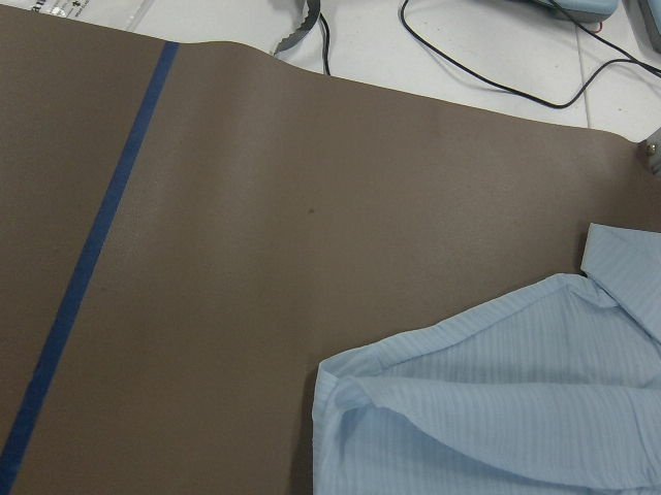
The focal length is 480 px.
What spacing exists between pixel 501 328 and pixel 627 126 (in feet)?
1.25

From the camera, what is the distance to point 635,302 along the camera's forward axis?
1.025ft

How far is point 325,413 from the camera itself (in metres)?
0.26

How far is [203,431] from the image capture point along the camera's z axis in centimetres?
24.4

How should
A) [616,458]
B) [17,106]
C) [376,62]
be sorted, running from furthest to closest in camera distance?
1. [376,62]
2. [17,106]
3. [616,458]

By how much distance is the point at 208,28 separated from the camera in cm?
49.6

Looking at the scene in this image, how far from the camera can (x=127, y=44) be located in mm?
340

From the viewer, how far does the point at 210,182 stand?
0.999 feet

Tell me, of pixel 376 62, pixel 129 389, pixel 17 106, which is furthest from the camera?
pixel 376 62

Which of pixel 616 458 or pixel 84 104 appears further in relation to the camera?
pixel 84 104

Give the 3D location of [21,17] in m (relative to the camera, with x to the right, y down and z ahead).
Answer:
(-0.219, -0.165, 0.336)

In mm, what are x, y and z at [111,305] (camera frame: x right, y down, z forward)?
(-121, 30, 264)

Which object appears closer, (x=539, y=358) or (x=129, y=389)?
(x=129, y=389)

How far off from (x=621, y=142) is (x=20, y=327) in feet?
1.39

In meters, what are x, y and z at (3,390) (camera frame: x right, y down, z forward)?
(-0.163, 0.070, 0.238)

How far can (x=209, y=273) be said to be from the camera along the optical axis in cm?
28.0

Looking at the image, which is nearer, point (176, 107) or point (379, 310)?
point (379, 310)

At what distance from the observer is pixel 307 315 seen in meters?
0.28

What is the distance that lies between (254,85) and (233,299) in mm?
159

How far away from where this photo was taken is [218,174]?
308mm

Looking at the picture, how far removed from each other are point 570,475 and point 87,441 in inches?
10.04

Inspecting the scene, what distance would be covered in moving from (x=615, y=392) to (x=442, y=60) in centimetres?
38.8

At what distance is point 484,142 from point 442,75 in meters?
0.20
